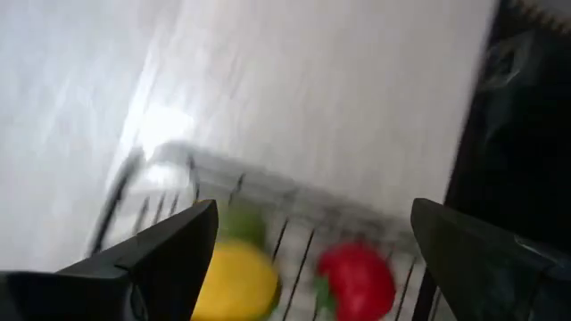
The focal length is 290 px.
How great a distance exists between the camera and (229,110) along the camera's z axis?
273 millimetres

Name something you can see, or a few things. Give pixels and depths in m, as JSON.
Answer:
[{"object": "yellow lemon", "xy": [234, 283], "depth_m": 0.202}, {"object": "red apple", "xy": [359, 281], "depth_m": 0.221}]

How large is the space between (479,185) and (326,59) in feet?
0.704

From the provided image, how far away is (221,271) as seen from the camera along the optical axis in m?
0.202

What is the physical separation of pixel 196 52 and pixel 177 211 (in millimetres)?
148

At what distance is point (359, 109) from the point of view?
0.987 feet

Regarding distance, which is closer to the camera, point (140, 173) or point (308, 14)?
point (140, 173)

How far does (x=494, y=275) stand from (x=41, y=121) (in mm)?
316

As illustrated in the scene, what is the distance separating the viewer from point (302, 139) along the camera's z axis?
287 mm

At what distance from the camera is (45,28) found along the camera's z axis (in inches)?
9.58

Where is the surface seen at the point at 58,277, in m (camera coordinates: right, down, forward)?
(-0.035, 0.017, 0.043)

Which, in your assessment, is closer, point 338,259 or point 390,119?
point 338,259

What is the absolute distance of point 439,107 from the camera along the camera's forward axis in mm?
321

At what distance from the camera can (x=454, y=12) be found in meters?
0.328

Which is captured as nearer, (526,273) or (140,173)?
(526,273)

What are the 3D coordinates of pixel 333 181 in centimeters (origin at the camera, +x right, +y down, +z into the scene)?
(4.5, 1.8, 29.3)

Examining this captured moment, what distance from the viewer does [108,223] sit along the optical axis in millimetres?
249

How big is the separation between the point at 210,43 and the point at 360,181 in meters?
0.201
